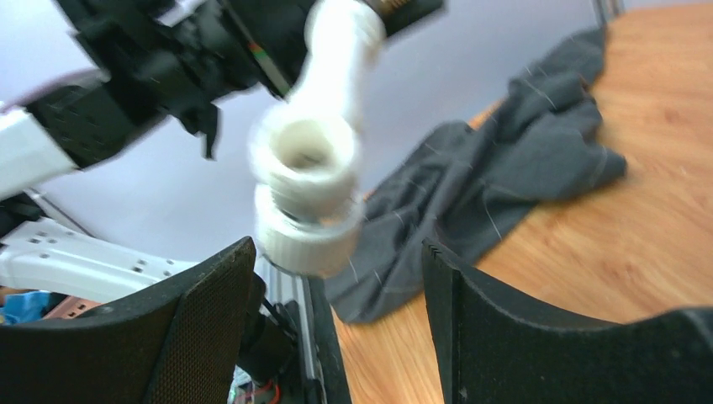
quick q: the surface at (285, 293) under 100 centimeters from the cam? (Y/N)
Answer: Y.
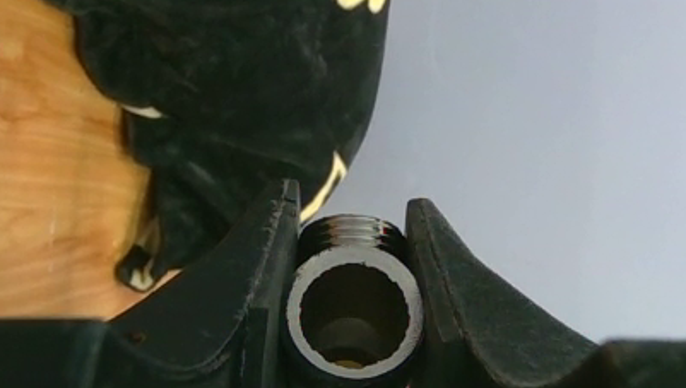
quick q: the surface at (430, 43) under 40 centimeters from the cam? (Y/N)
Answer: N.
